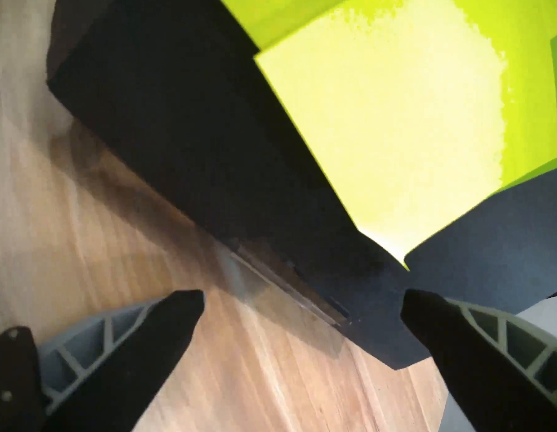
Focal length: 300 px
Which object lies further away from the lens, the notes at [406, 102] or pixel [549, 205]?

pixel [549, 205]

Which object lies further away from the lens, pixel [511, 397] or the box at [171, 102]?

the box at [171, 102]

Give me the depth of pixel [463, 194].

9.1 cm

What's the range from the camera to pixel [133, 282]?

11.1 cm

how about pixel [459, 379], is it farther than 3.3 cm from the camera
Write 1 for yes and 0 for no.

1

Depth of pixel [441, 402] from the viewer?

32.5 cm

